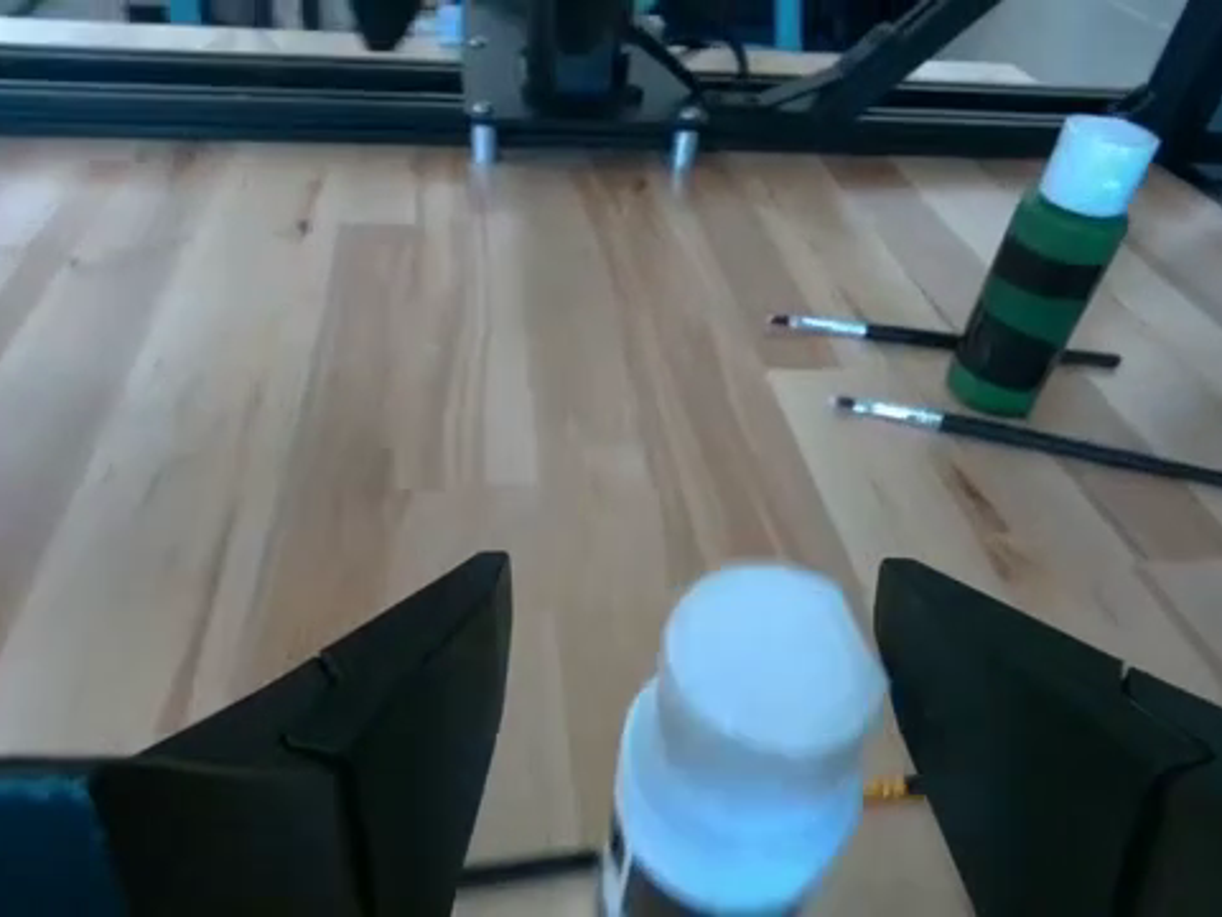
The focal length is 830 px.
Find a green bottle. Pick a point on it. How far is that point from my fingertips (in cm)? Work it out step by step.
Where the fingertips would meet: at (700, 609), depth ≈ 11.0 cm
Green bottle: at (1067, 227), depth ≈ 25.3 cm
Forward = object depth - fingertip depth = 25.3 - 11.0 = 14.3 cm
Right of the fingertips ≈ 12.7 cm
Down from the fingertips ≈ -9.2 cm
Total distance = √(forward² + right² + down²) = √(14.3² + 12.7² + (-9.2)²) = 21.2 cm
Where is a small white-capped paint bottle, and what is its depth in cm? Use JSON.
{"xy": [757, 709], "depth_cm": 9.2}
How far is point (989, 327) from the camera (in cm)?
28.5
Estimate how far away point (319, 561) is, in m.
0.226
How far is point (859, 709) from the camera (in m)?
0.093
